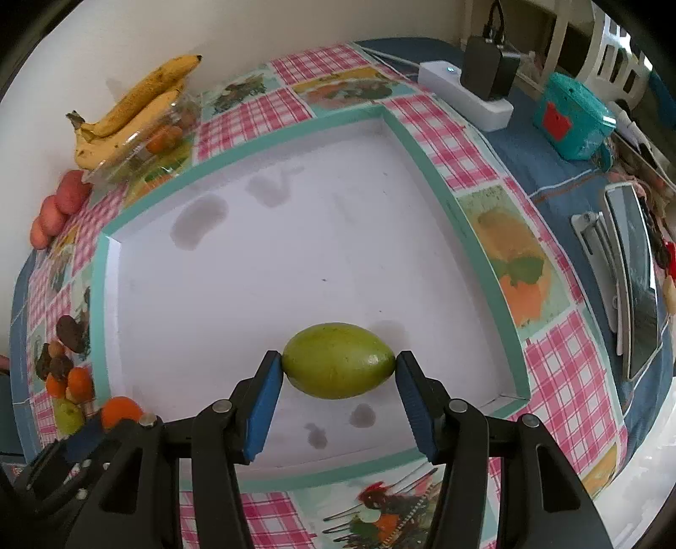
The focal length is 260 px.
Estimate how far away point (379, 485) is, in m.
0.12
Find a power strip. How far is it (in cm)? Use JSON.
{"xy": [464, 95], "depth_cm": 18.2}
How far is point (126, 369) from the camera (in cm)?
16.0
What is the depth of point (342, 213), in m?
0.17
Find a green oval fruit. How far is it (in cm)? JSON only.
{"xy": [338, 359], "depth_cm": 11.0}
